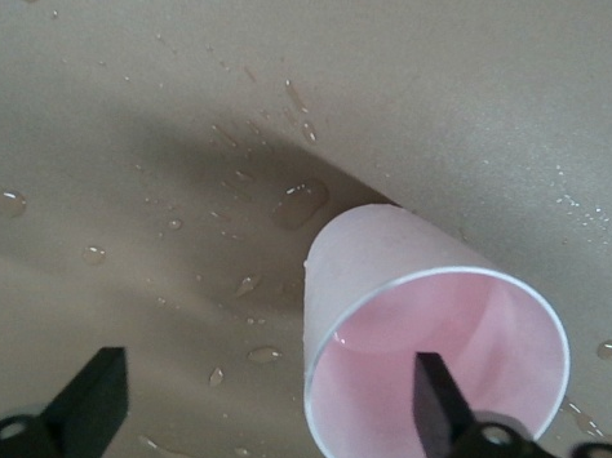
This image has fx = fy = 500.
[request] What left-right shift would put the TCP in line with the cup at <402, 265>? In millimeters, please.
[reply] right by 38 mm
